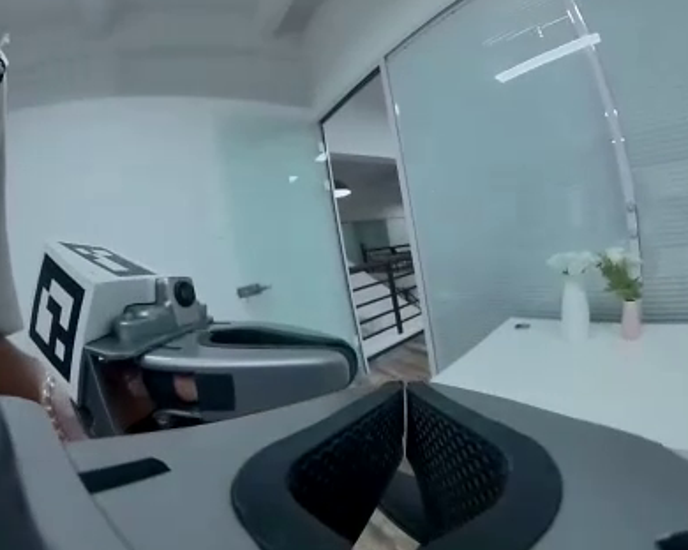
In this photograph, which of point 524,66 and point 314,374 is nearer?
point 314,374

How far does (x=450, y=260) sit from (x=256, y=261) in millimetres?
1226

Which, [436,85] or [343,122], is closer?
[436,85]

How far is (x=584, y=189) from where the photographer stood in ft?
2.151

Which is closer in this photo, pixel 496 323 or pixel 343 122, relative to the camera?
pixel 496 323

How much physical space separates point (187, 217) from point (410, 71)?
1.541 m

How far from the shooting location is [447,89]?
1005mm

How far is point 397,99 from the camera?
1270 mm

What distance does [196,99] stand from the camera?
1539 mm

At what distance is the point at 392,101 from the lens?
1.301m

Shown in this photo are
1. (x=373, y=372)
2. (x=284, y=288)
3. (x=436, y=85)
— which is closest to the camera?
(x=436, y=85)

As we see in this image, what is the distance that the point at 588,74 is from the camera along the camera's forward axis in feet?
1.678

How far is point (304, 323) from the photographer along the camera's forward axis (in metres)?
1.941

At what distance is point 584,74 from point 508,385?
3.497 feet

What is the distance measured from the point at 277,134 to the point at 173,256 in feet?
3.575

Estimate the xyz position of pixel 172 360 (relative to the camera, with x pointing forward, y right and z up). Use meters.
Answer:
(0.109, -0.074, -0.037)

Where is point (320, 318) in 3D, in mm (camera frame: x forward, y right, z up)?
(2003, -179, -319)

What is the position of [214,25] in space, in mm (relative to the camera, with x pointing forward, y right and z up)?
(1538, -1135, 1870)

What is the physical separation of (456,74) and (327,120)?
1231 millimetres

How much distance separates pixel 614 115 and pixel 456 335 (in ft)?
3.976

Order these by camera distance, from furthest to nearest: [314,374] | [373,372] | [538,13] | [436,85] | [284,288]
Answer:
[373,372] → [284,288] → [436,85] → [538,13] → [314,374]

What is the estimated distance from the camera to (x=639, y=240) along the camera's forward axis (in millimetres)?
535

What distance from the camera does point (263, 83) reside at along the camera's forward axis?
1762 mm
